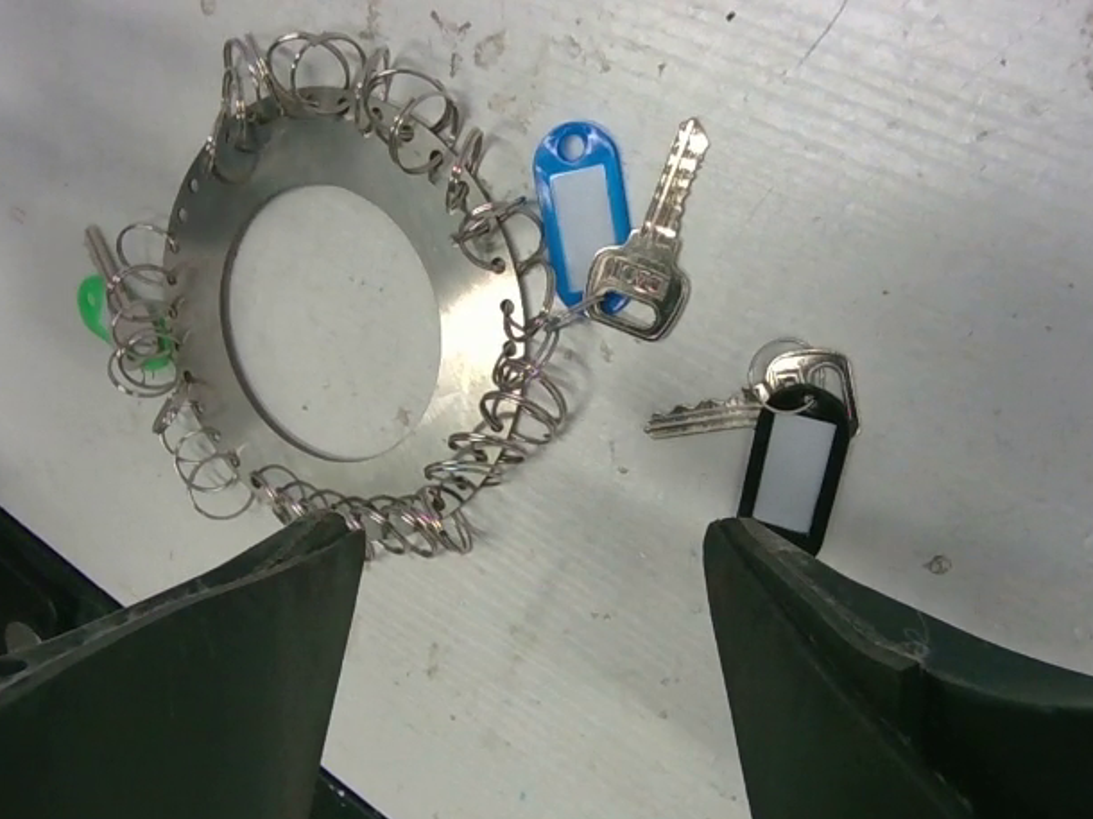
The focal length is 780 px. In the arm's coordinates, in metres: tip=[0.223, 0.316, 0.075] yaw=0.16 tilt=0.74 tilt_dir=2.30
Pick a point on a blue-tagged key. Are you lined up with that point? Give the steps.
Blue-tagged key: at (579, 174)
Going straight down, the gripper lands at: (643, 436)
Error right in the picture: about -0.020 m
Error up in the picture: about 0.067 m
Picture right, in the arm's axes = (cos(yaw), sin(yaw)) = (cos(0.16), sin(0.16)) = (0.987, 0.159)
Picture up, in the arm's axes = (-sin(yaw), cos(yaw)) = (-0.159, 0.987)
Move = error right * picture right + error up * picture up = -0.020 * (0.987, 0.159) + 0.067 * (-0.159, 0.987) = (-0.030, 0.063) m
Goal = tip + move = (0.223, 0.316) + (-0.030, 0.063) = (0.193, 0.379) m
Length of the move = sqrt((-0.030)^2 + 0.063^2) = 0.070 m
Lined up (within 0.02 m)? 0.070 >= 0.02, so no
